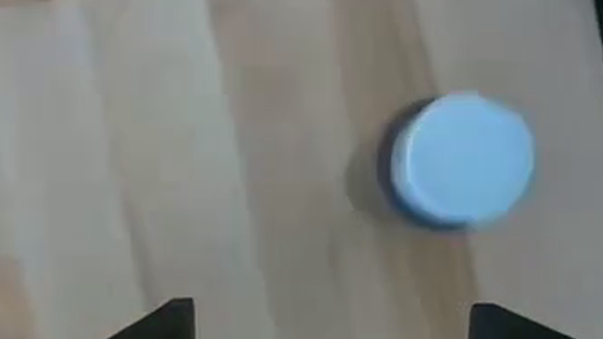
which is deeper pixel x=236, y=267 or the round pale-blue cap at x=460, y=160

Pixel x=236, y=267.

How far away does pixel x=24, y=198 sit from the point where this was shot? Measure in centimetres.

About 21.8 centimetres.

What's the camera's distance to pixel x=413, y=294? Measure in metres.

About 0.220 metres.

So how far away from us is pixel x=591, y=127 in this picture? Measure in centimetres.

About 22.5 centimetres.

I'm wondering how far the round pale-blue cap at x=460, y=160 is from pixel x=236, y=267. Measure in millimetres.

About 117 millimetres.

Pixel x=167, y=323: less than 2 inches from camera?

Nope.

